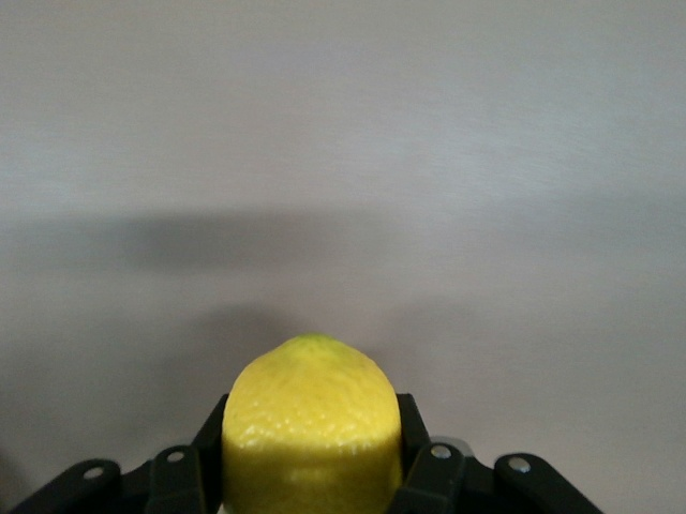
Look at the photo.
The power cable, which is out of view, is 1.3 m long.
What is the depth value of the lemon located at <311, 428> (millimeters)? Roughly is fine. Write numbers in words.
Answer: One hundred nineteen millimetres
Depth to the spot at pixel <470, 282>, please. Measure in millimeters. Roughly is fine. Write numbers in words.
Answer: Two hundred twenty-two millimetres
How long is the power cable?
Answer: 1.3 m
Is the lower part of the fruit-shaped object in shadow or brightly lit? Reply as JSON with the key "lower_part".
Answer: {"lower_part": "in shadow"}
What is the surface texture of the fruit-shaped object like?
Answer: Dimpled and slightly shiny
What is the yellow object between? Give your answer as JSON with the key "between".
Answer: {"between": "the two black gripper fingers"}
